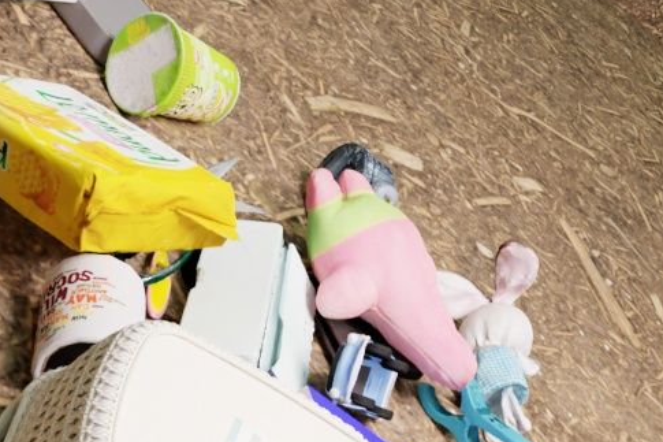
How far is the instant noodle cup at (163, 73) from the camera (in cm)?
122.5
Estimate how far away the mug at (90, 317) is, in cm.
89.2
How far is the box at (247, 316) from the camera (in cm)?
103.5
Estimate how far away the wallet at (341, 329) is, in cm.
117.1
